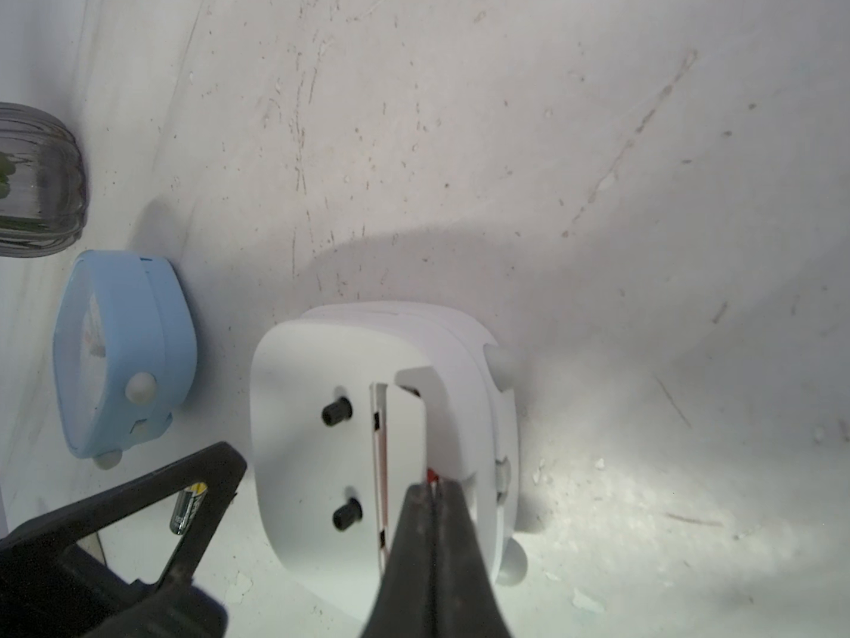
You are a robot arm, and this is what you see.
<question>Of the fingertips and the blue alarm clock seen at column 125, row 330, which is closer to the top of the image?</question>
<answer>The blue alarm clock seen at column 125, row 330 is closer to the top edge than the fingertips.</answer>
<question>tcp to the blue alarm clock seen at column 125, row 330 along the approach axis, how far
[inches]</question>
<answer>Something like 3.8 in.</answer>
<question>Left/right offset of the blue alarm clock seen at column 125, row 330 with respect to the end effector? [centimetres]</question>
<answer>Just about 14.8 cm to the left.</answer>
